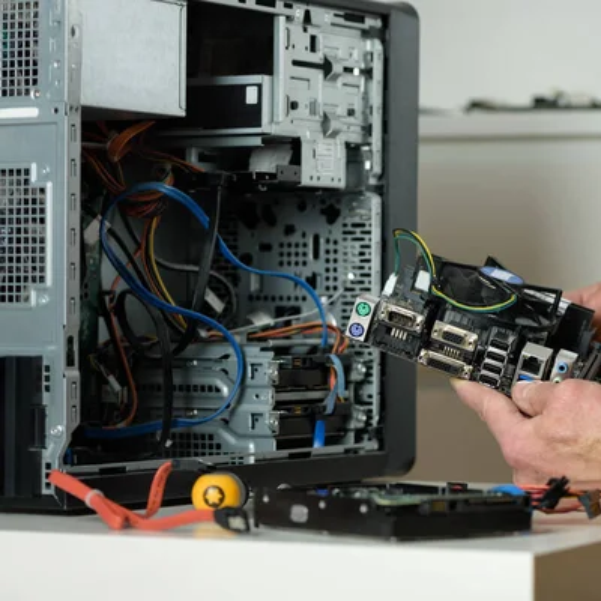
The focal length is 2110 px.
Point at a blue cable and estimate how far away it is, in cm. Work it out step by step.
Pixel: (182, 310)
Opposite edges: (170, 187), (200, 424)
Size in pixels = √((200 − 170)² + (424 − 187)²) = 239 px
Real size ≈ 16.5 cm
Distance from the camera = focal length × real size / size in pixels = 2110 × 16.5 / 239 = 145.7 cm
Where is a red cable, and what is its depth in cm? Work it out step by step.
Pixel: (125, 514)
Opposite edges: (48, 481), (214, 520)
Size in pixels = √((214 − 48)² + (520 − 481)²) = 171 px
Real size ≈ 9.9 cm
Distance from the camera = focal length × real size / size in pixels = 2110 × 9.9 / 171 = 122.2 cm
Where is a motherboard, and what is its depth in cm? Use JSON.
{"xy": [508, 335], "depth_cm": 142.7}
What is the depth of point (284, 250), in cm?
162.6
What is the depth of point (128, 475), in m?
1.350
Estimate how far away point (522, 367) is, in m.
1.435
